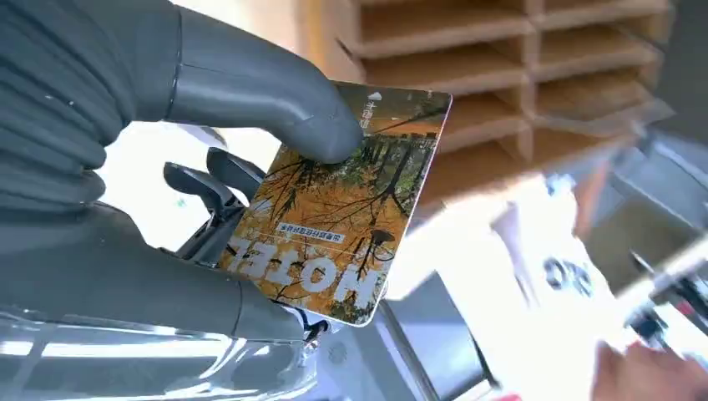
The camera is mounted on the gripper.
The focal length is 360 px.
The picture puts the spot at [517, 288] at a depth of 590 mm.
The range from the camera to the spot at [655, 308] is 3451 mm.
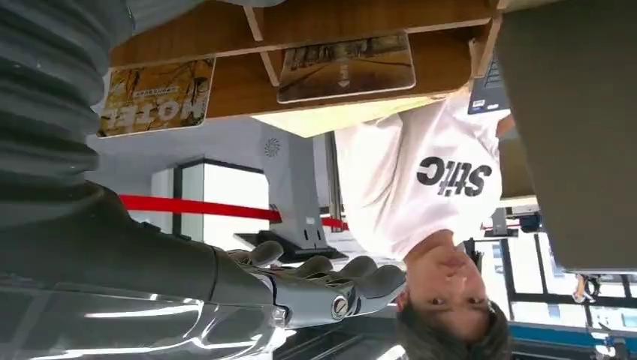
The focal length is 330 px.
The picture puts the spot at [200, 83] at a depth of 150 mm.
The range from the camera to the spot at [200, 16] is 159 mm.
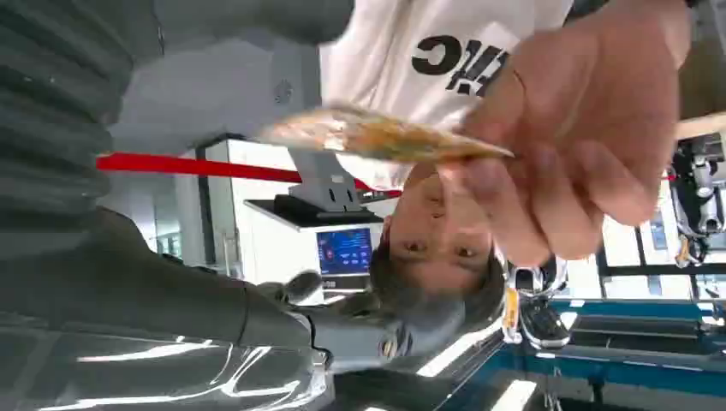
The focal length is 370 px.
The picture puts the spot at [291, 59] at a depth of 1335 mm.
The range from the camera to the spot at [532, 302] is 1761 mm.
